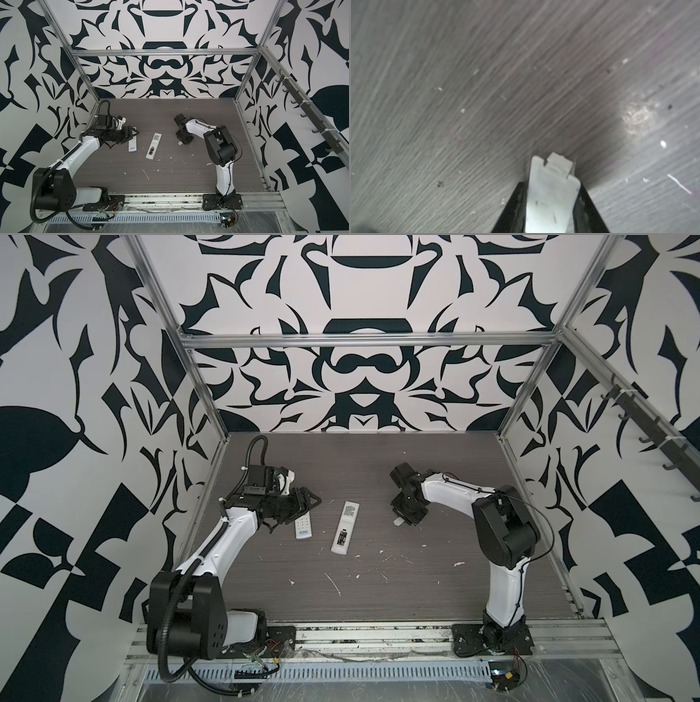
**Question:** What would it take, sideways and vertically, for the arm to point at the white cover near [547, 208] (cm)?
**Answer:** left 0.1 centimeters and down 0.8 centimeters

